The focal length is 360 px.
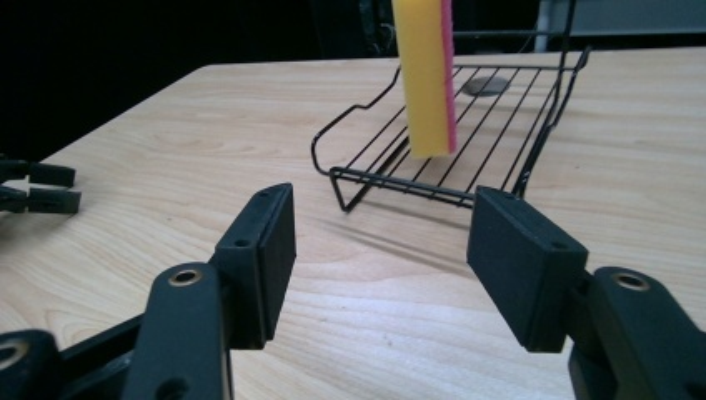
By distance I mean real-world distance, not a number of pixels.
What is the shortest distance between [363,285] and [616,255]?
14.3 cm

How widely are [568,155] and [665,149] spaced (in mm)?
61

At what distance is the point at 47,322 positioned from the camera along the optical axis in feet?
0.85

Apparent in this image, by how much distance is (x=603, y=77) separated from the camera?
0.34 metres

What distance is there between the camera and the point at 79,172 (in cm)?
45.0

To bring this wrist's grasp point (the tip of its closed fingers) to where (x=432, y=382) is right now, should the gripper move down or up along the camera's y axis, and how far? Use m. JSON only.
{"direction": "down", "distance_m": 0.078}

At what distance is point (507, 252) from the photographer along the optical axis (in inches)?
3.38

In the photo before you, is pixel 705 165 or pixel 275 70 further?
pixel 275 70

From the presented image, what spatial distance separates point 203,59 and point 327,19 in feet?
1.59

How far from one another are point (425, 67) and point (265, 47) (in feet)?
4.61

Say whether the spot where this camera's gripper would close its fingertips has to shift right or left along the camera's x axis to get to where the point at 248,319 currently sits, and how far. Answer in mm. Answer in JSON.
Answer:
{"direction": "left", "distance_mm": 30}

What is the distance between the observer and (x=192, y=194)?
34.7cm

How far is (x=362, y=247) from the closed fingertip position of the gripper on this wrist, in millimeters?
135

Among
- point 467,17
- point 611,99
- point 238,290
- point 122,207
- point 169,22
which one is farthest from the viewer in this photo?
point 467,17

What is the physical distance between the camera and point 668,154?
24.8 centimetres

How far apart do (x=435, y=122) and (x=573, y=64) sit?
0.824 feet

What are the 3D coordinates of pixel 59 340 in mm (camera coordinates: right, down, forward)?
(-198, 95, 243)

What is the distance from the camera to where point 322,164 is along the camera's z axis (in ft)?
1.11

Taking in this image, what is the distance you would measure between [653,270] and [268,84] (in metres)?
0.49

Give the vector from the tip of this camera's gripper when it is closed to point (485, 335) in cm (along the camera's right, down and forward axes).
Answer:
(5.9, 6.0, 6.9)

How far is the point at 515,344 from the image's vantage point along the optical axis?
175 mm

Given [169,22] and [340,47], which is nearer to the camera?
[169,22]

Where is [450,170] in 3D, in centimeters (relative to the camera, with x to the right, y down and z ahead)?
(7.9, -2.4, 28.9)

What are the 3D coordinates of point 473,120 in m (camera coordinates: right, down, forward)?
(0.114, -0.075, 0.336)

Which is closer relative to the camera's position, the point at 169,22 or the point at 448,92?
the point at 448,92

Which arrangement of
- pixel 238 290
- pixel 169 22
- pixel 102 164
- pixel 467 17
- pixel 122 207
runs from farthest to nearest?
pixel 467 17
pixel 169 22
pixel 102 164
pixel 122 207
pixel 238 290

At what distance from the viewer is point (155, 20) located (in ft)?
3.41
